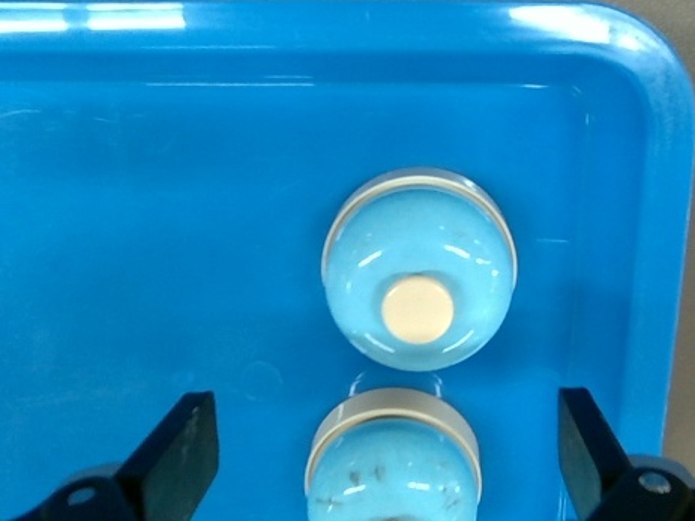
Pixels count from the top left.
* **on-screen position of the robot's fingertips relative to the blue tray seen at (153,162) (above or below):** below
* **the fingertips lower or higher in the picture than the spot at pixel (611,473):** higher
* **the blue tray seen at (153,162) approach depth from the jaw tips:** 4 centimeters
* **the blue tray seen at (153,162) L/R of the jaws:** left
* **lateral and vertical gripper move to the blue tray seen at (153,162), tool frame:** 8 centimeters left; 6 centimeters up
